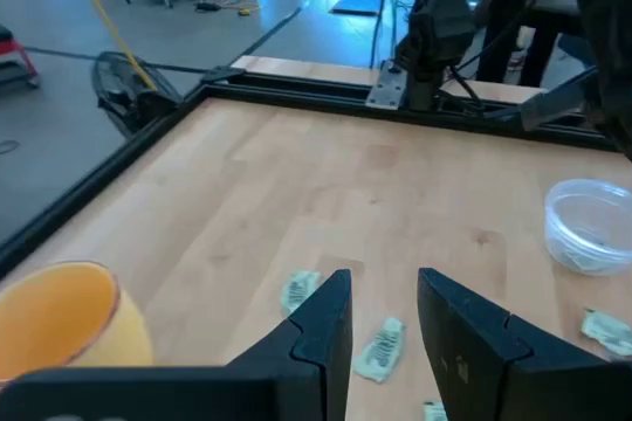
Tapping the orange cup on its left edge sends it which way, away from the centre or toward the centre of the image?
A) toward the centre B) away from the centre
A)
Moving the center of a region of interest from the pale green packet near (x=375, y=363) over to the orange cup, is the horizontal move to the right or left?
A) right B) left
B)
